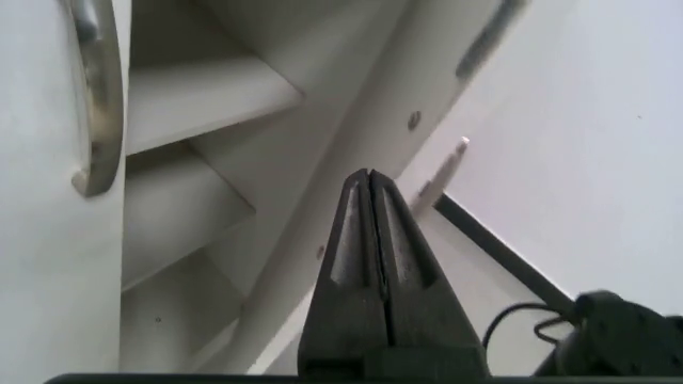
how far away is the point at (499,287) from the camera in this shot
(A) 104 cm
(B) 50 cm
A
Okay, the point at (464,250) versus the point at (674,185): which one's closer to the camera?
(A) the point at (464,250)
(B) the point at (674,185)
B
What's the distance from my viewpoint to the point at (478,273)?
(A) 181 cm
(B) 106 cm
(C) 527 cm
(D) 309 cm
B
So how far is the point at (467,237) from the point at (499,287)?
(A) 18 cm
(B) 36 cm
A
Range to the point at (475,266)?
(A) 28 cm
(B) 107 cm
(C) 55 cm
(D) 208 cm
B
What's the range from the camera to the point at (673,302)?
(A) 19 cm
(B) 39 cm
(C) 84 cm
(D) 177 cm
C
